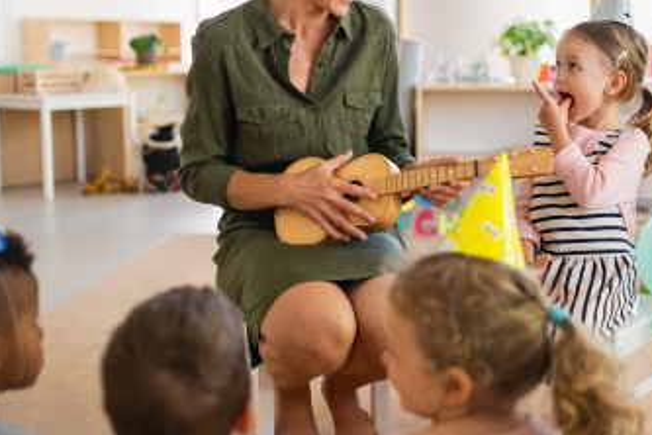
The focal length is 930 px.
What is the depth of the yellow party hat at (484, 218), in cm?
110.4
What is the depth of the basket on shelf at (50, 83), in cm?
549.2
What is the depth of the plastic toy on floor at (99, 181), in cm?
555.5
